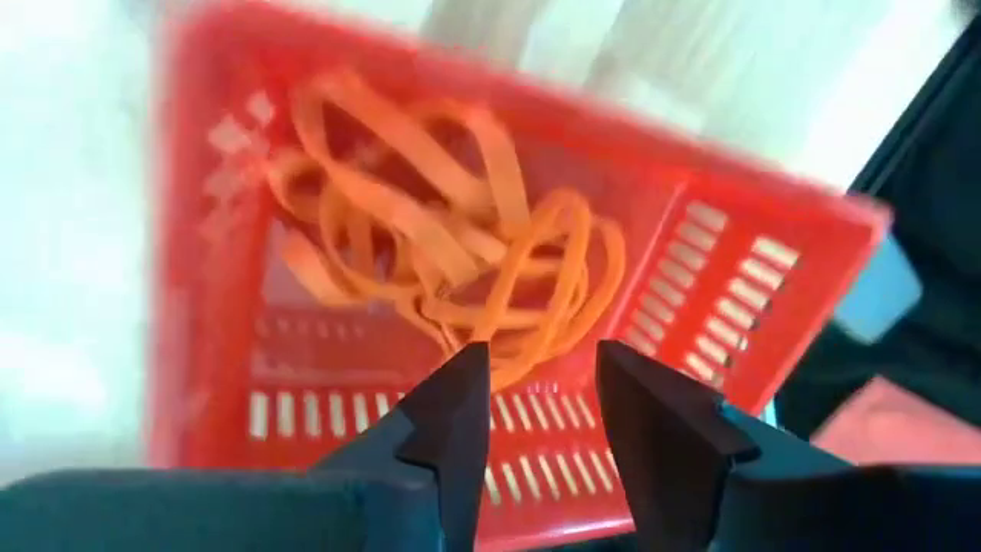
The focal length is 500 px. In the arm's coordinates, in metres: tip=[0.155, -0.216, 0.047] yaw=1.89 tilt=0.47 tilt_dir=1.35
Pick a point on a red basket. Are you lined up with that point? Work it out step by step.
Red basket: at (281, 370)
Where the gripper would land: (483, 290)
Error right in the picture ≈ -0.056 m
Error up in the picture ≈ -0.025 m
Picture right, in the arm's axes = (cos(yaw), sin(yaw)) = (cos(1.89), sin(1.89)) = (-0.314, 0.949)
Picture up, in the arm's axes = (-sin(yaw), cos(yaw)) = (-0.949, -0.314)
Move = error right · picture right + error up · picture up = -0.056 · (-0.314, 0.949) + (-0.025) · (-0.949, -0.314) = (0.041, -0.045) m
New position = tip + move = (0.155, -0.216) + (0.041, -0.045) = (0.196, -0.261) m
Distance to move = √(0.041² + (-0.045)²) = 0.061 m
Lined up (within 0.02 m)? 0.061 ≥ 0.02, so no
